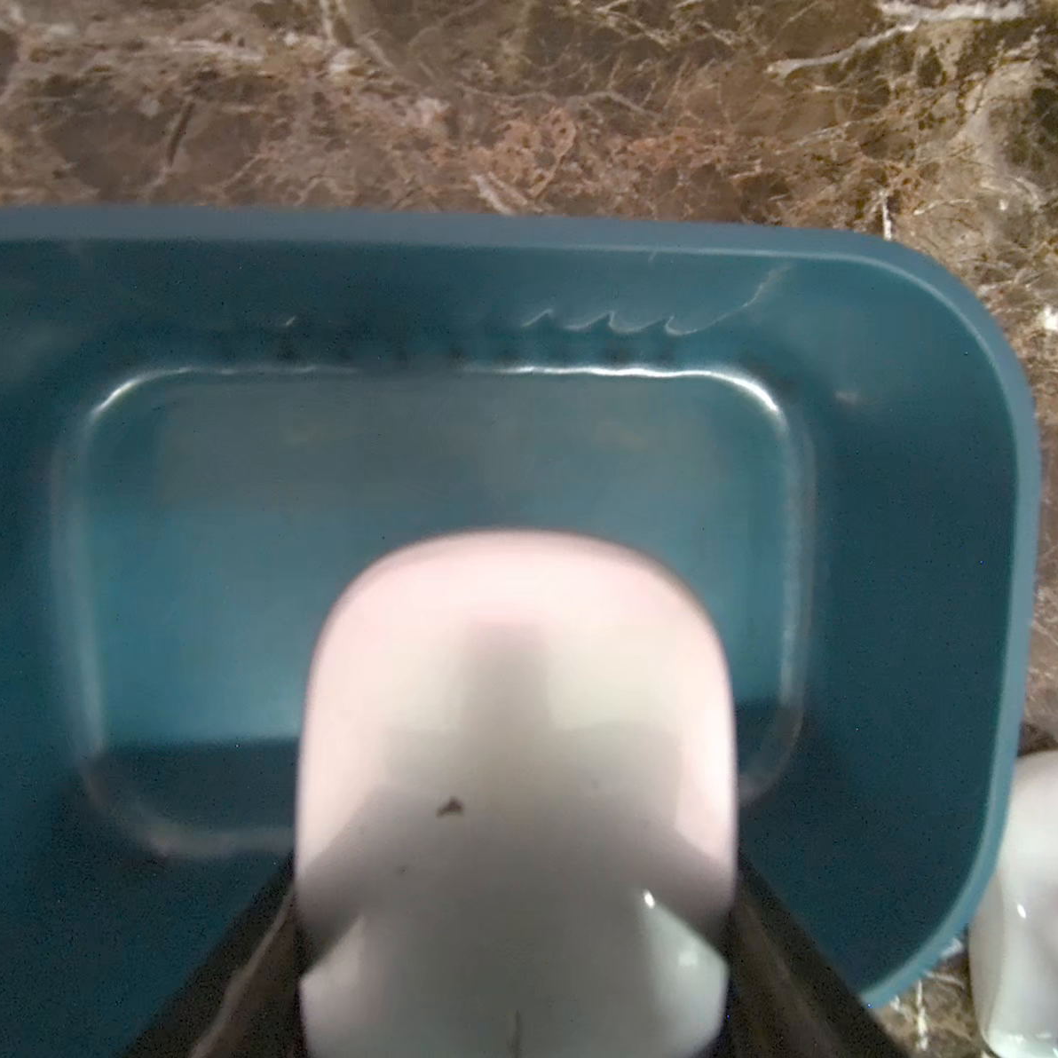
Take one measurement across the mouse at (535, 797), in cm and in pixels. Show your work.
Actual size ≈ 5.3 cm
Opposite edges: (297, 797), (735, 797)
Apparent size = 735 − 297 = 438 px
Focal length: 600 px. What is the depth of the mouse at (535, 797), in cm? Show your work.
Distance = focal length × actual size ÷ apparent size = 600 × 5.3 ÷ 438 = 7.3 cm
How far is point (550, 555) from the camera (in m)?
0.074
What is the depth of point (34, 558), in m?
0.154
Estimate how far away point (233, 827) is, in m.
0.178
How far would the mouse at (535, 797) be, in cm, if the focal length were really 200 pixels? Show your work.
Distance = focal length × actual size ÷ apparent size = 200 × 5.3 ÷ 438 = 2.4 cm
